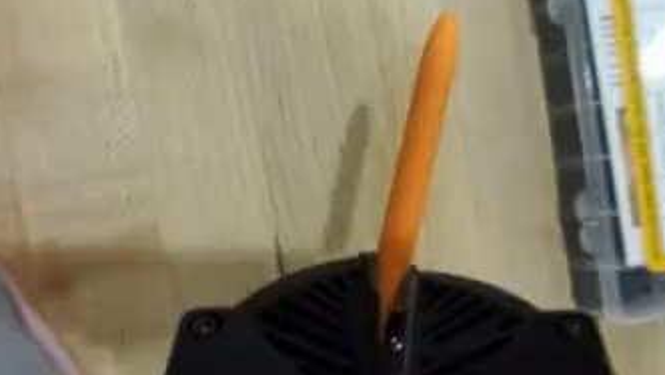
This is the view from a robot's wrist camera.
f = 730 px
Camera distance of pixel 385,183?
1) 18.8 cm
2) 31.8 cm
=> 2
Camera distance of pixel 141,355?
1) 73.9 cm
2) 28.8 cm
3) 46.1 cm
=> 2
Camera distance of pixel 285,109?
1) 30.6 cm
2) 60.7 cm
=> 1
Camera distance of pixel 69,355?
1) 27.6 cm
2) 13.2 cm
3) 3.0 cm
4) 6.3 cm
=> 1
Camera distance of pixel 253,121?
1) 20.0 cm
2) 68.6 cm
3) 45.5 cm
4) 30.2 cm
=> 4
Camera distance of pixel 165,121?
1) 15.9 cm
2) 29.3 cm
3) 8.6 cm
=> 2
